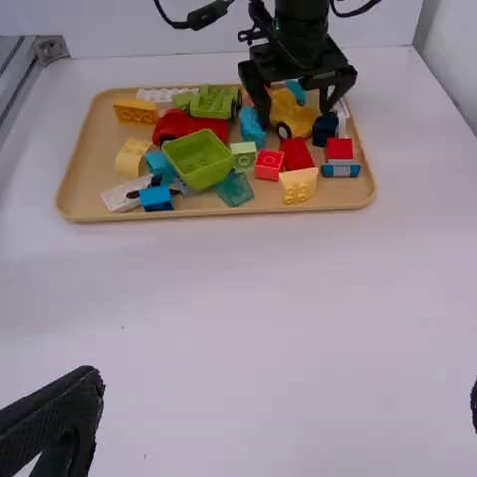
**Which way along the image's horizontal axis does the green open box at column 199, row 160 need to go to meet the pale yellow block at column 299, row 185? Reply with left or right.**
right

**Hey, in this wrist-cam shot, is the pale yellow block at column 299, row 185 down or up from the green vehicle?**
down

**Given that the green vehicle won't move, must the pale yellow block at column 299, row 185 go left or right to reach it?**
left

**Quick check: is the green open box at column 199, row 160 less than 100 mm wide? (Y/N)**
Y

